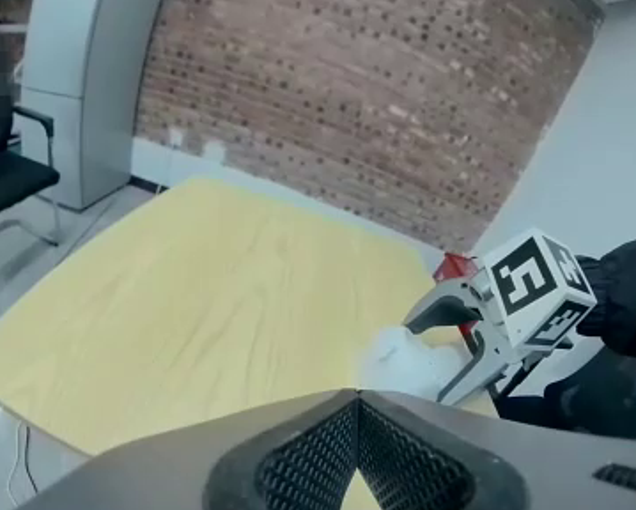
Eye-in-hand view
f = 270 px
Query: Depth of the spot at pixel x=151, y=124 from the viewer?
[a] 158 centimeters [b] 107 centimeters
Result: a
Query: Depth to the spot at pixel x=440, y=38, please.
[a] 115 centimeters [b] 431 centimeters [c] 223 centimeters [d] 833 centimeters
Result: a
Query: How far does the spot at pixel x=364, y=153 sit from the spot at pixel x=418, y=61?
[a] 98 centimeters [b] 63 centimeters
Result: b
